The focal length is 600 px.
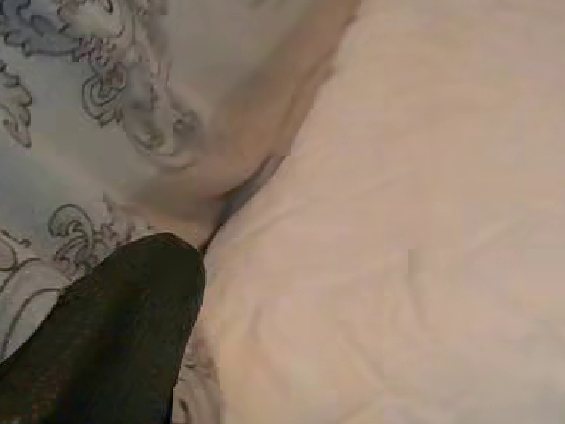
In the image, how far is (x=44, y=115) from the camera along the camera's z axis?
0.361 metres

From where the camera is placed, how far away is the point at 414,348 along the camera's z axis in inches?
15.36

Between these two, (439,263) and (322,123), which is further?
(322,123)

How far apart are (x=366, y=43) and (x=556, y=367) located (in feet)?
2.205

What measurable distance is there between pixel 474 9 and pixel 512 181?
564 millimetres

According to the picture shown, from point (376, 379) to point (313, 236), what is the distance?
15.9 centimetres

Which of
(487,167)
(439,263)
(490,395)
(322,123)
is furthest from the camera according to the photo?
(322,123)

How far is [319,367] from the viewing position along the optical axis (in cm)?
38.7

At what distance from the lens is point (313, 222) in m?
0.525

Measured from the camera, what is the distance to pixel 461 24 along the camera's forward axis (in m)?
0.938

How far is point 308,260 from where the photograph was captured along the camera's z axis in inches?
18.83

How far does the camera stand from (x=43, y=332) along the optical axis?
7.3 centimetres

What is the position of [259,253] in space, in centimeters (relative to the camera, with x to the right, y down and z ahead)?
(-1.9, 3.4, 49.7)

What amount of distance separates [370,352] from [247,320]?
0.092 m

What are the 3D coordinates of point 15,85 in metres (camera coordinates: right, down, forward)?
(-0.146, -0.069, 0.348)

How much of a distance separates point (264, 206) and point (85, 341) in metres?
0.494

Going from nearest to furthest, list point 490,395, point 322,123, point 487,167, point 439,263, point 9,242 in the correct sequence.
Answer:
point 9,242 < point 490,395 < point 439,263 < point 487,167 < point 322,123

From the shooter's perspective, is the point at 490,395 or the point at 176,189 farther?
the point at 176,189

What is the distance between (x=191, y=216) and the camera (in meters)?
0.513

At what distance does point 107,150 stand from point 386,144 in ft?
1.045

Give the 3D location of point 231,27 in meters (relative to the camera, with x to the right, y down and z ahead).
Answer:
(-0.053, -0.194, 0.643)

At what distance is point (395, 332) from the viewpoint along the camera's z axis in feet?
1.318

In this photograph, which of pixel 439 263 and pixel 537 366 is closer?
pixel 537 366
